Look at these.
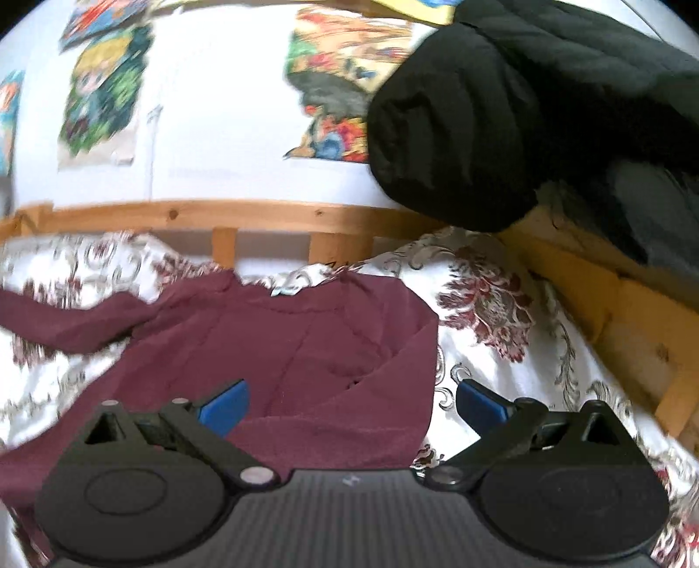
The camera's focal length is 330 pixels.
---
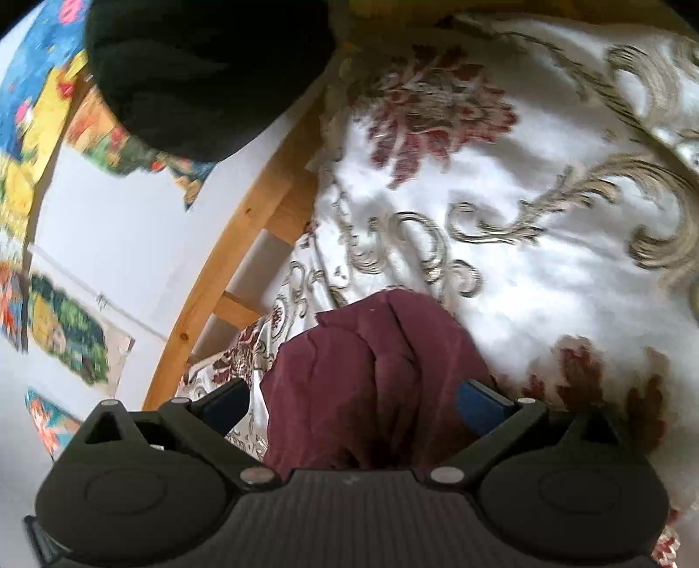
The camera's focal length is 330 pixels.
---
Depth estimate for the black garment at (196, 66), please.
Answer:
Roughly 0.184 m.
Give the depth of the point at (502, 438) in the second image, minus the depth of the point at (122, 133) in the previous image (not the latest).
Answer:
-0.441 m.
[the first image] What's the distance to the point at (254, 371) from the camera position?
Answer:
Roughly 0.363 m.
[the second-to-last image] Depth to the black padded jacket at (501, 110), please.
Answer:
Roughly 0.276 m.
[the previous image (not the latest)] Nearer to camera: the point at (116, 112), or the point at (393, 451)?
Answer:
The point at (393, 451).
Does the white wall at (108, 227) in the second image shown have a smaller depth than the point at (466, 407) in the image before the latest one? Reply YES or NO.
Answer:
NO.
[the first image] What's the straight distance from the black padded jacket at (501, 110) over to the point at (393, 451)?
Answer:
Roughly 0.365 m.
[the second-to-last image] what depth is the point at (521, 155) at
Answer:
Roughly 0.298 m.
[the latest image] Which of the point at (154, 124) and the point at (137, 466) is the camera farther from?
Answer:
The point at (154, 124).
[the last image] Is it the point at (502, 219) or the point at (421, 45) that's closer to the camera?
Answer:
The point at (502, 219).
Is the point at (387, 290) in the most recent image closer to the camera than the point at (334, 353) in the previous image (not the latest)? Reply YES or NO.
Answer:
YES.
